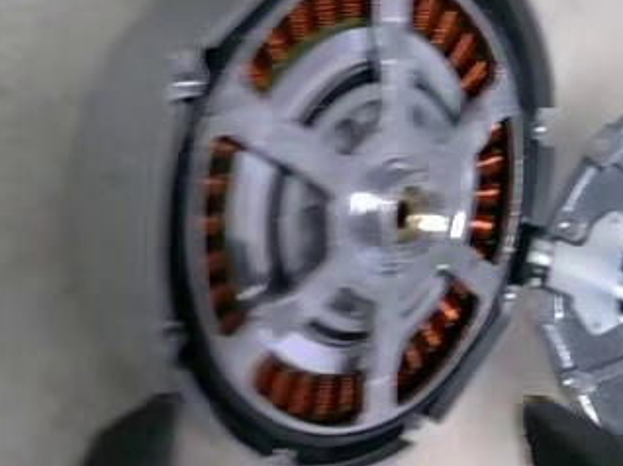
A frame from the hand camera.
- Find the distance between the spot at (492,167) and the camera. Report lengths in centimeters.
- 14.7 cm
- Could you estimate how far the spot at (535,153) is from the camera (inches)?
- 6.0 in
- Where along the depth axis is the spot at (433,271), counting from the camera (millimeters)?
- 134 mm
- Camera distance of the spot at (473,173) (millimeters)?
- 140 mm
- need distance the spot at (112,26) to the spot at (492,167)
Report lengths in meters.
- 0.073 m
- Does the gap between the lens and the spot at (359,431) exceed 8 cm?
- yes
